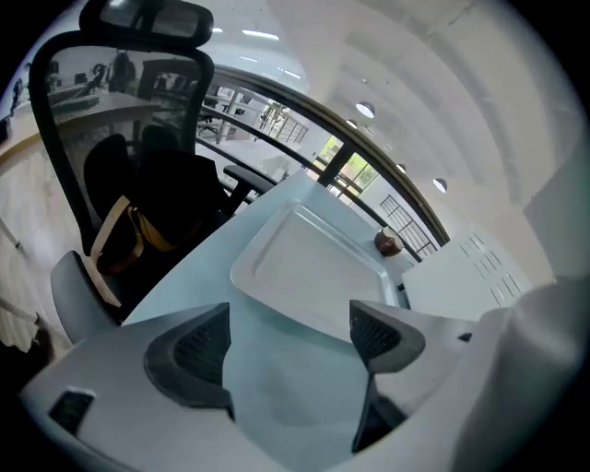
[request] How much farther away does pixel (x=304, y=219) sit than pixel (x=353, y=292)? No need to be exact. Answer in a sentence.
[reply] The gap is 6 cm.
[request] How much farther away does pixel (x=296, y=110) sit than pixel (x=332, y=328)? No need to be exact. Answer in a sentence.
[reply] The gap is 32 cm.
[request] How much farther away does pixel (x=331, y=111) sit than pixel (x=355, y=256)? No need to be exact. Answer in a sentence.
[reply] The gap is 13 cm.
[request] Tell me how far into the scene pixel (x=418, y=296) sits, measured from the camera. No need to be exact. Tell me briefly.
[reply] About 26 cm.
